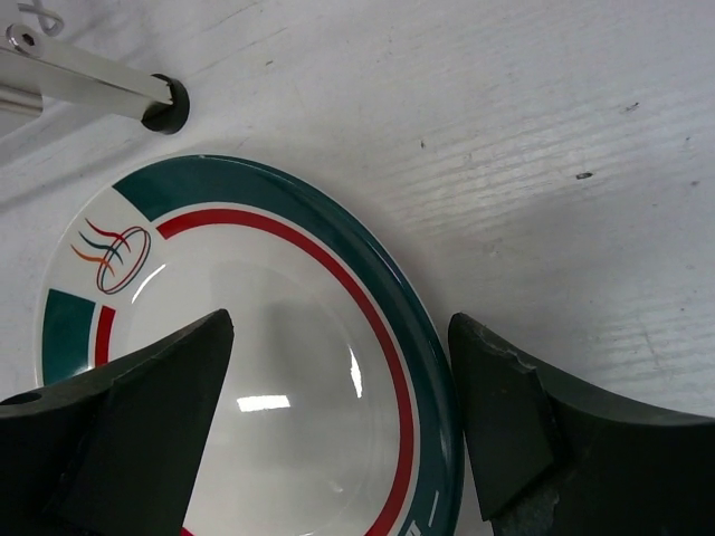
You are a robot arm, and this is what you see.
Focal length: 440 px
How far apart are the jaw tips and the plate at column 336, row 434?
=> 1.9 in
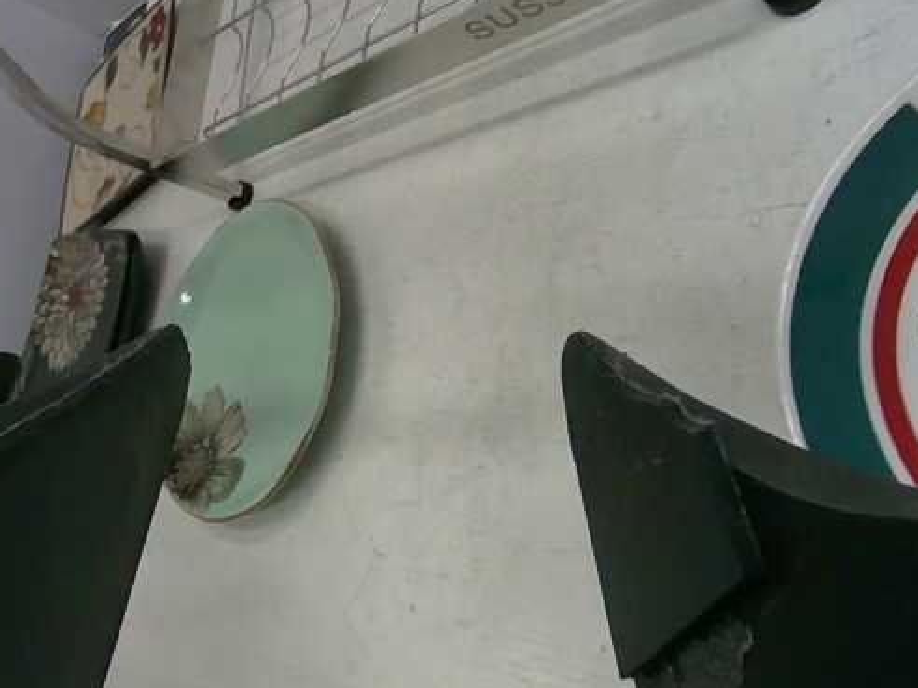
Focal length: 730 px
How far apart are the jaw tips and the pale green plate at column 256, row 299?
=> 13.2 in
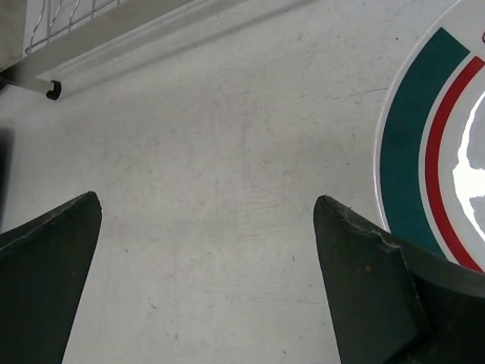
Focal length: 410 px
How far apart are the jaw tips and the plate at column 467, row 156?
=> 5.5 in
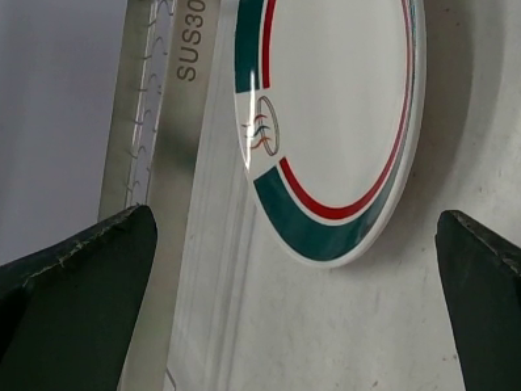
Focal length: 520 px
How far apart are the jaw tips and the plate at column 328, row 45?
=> 6.1 in
